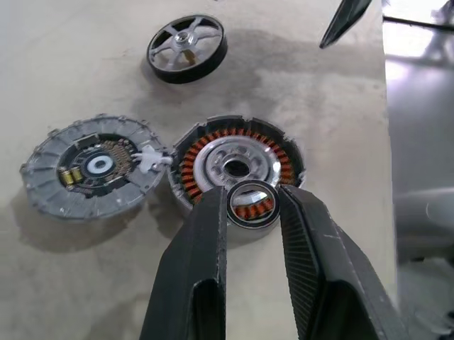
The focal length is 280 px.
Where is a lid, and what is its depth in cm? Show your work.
Position in the image: (91, 166)
Edges: (26, 188), (164, 148)
Span in pixels = √((164 − 26)² + (188 − 148)²) = 144 px
True span ≈ 9.0 cm
Depth = focal length × true span / span in pixels = 280 × 9.0 / 144 = 17.5 cm
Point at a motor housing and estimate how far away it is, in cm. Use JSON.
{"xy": [236, 166], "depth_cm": 19.9}
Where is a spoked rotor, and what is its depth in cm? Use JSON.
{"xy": [186, 48], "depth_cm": 27.7}
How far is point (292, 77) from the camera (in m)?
0.30
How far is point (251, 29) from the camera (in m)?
0.35
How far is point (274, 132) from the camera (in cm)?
21.5
